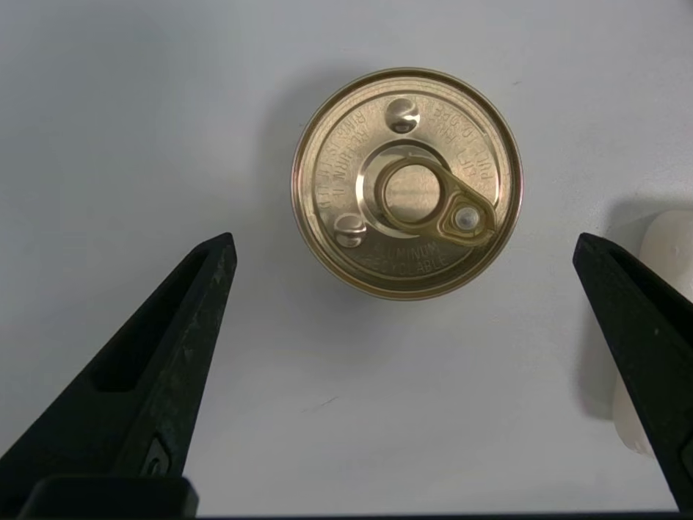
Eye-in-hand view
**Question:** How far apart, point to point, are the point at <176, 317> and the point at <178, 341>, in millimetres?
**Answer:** 7mm

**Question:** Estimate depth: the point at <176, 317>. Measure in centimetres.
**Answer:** 9.1cm

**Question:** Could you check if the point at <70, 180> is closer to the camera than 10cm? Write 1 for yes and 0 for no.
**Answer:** 0

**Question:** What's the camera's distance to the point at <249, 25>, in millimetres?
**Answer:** 169mm

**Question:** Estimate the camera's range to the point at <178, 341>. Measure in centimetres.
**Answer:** 8.6cm

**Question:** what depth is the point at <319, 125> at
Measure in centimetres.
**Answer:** 13.7cm

